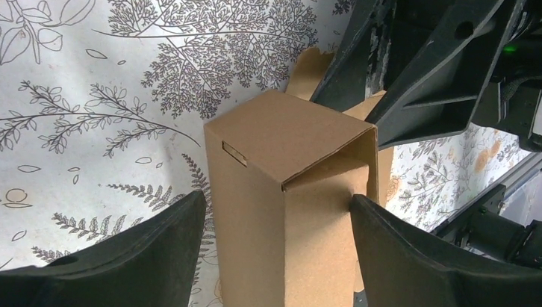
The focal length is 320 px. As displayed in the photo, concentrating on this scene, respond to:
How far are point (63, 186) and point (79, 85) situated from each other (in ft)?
0.17

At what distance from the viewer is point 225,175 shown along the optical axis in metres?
0.17

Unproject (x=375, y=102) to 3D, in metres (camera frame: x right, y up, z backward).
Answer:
(0.077, 0.037, -0.234)

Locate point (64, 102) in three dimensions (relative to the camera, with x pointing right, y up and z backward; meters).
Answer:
(-0.097, 0.024, -0.154)

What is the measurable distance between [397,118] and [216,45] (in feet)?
0.36

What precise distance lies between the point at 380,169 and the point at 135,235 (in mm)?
265

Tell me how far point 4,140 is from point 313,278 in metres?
0.15

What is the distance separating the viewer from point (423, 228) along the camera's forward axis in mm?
415

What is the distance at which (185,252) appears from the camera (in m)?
0.12

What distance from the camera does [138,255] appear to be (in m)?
0.08

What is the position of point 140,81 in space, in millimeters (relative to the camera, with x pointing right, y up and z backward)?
(-68, 38, -170)

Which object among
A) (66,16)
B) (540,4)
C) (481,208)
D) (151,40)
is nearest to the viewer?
(66,16)

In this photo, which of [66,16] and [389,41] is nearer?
[66,16]

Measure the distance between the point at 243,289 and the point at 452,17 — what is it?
0.621ft

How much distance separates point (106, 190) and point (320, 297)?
12.7 cm

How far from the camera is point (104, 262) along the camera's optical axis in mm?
72

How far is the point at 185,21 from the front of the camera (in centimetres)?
17.3

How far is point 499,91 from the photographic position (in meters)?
0.24

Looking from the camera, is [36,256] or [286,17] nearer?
[36,256]

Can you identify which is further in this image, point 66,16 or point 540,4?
point 540,4

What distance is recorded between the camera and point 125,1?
15.5cm

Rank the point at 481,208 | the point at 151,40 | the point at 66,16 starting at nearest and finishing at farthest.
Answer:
1. the point at 66,16
2. the point at 151,40
3. the point at 481,208

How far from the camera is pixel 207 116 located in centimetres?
19.7
